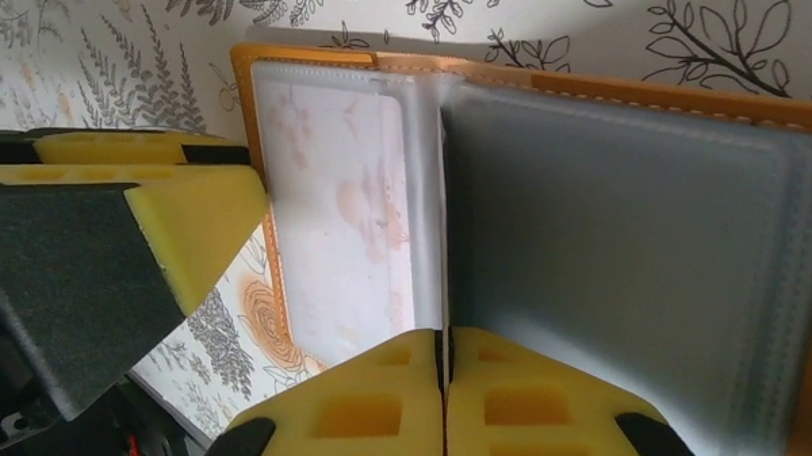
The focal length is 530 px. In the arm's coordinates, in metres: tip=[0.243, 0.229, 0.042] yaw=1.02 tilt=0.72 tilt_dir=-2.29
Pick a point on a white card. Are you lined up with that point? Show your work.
White card: pixel (340, 222)
Going straight down, the gripper lands at: (510, 300)
Gap right in the picture ≈ -0.052 m
Gap up in the picture ≈ 0.003 m
Picture right, in the arm's axes = (cos(yaw), sin(yaw)) = (cos(1.02), sin(1.02)) = (0.523, 0.852)
Picture up, in the arm's axes = (-sin(yaw), cos(yaw)) = (-0.852, 0.523)
Move = gap right × picture right + gap up × picture up = -0.052 × (0.523, 0.852) + 0.003 × (-0.852, 0.523) = (-0.030, -0.043) m
Target = tip + move = (0.243, 0.229) + (-0.030, -0.043) = (0.213, 0.186) m
Length of the move = √((-0.030)² + (-0.043)²) = 0.052 m
Lined up (within 0.02 m)? 0.052 ≥ 0.02, so no
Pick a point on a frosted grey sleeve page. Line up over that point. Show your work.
Frosted grey sleeve page: pixel (623, 248)
Going straight down, the gripper lands at: (510, 300)
Gap right in the picture ≈ 0.022 m
Gap up in the picture ≈ 0.020 m
Picture right, in the arm's axes = (cos(yaw), sin(yaw)) = (cos(1.02), sin(1.02)) = (0.523, 0.852)
Picture up, in the arm's axes = (-sin(yaw), cos(yaw)) = (-0.852, 0.523)
Move = gap right × picture right + gap up × picture up = 0.022 × (0.523, 0.852) + 0.020 × (-0.852, 0.523) = (-0.006, 0.029) m
Target = tip + move = (0.243, 0.229) + (-0.006, 0.029) = (0.237, 0.258) m
Length of the move = √((-0.006)² + 0.029²) = 0.030 m
Lined up to begin with (within 0.02 m)? 0.030 ≥ 0.02, so no
